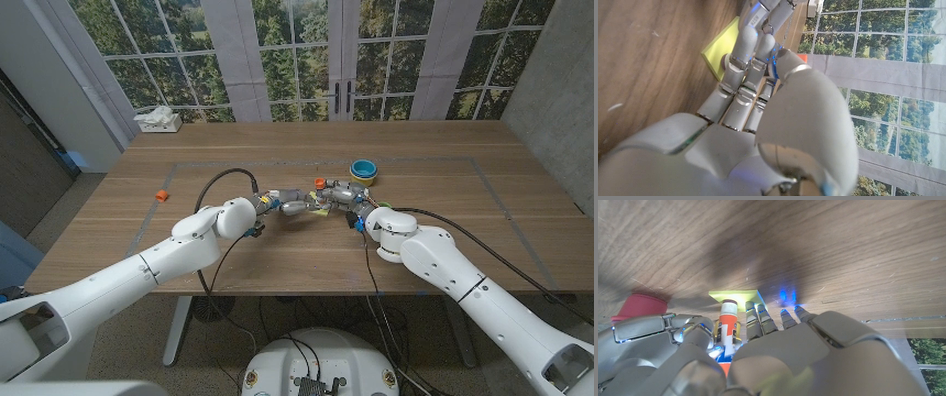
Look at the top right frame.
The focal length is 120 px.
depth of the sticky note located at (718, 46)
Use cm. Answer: I'd say 14.5 cm.
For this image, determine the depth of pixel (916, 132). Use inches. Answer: I'd estimate 18.5 in.
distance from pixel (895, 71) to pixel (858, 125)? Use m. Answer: That's roughly 0.271 m.
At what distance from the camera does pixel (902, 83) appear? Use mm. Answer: I'd estimate 512 mm.
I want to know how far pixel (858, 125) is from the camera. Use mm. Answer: Pixel (858, 125) sits about 521 mm away.
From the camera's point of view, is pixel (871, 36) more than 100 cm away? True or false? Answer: false
